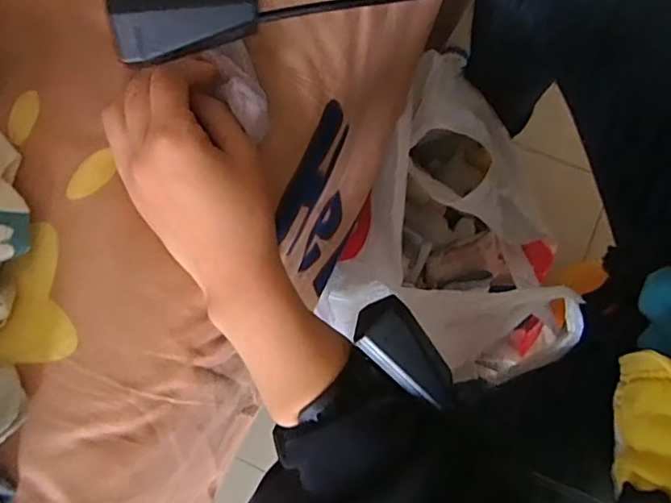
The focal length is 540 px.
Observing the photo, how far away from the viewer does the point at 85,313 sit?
31.1 centimetres

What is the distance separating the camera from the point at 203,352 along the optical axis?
350 millimetres

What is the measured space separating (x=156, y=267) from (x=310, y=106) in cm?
14.8

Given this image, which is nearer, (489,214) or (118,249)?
(118,249)

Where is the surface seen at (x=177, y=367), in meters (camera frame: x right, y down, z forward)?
(-0.097, 0.072, 0.334)

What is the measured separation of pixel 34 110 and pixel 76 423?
0.19 meters

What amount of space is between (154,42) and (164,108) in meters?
0.04

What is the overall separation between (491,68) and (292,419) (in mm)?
411

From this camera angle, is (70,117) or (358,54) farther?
(358,54)

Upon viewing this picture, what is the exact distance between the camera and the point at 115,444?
1.033 feet

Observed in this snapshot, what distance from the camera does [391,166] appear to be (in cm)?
53.5

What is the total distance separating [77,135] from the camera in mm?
327

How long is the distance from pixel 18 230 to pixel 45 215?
23 mm

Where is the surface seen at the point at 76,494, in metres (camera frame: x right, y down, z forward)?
(-0.144, 0.135, 0.301)

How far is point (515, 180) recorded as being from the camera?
1.992 feet

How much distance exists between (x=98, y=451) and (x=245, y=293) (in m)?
0.12

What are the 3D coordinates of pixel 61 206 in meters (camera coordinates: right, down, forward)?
(-0.160, -0.026, 0.317)

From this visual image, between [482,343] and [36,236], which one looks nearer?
[36,236]

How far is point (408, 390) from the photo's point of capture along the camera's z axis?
314 mm

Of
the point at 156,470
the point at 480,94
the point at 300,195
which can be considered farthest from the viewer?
the point at 480,94

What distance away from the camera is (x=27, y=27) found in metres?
0.33

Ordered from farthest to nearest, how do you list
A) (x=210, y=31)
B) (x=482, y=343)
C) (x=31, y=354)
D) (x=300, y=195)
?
(x=482, y=343)
(x=300, y=195)
(x=31, y=354)
(x=210, y=31)

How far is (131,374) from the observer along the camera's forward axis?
1.031 feet
